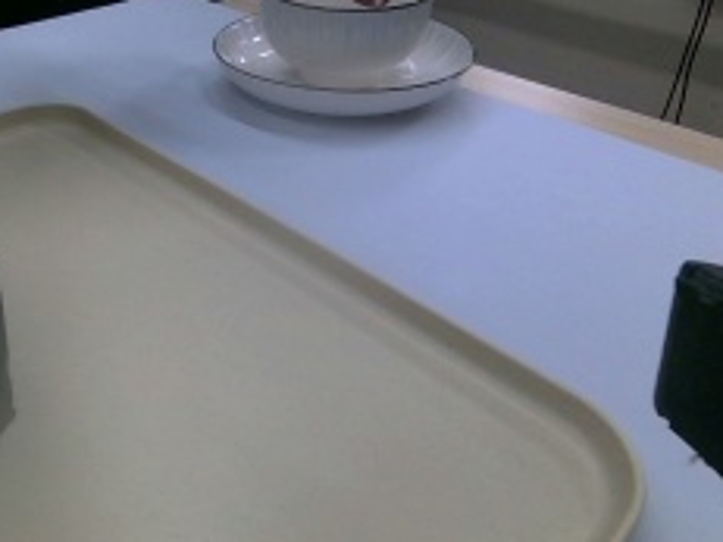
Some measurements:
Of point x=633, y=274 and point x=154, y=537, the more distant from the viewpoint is point x=633, y=274.
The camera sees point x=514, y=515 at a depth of two hundred fourteen millimetres.
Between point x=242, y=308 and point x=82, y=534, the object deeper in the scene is point x=242, y=308.
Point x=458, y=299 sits three hundred one millimetres from the camera.
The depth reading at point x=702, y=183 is four hundred three millimetres.
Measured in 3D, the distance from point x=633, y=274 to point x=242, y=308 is one hundred seventy-eight millimetres.
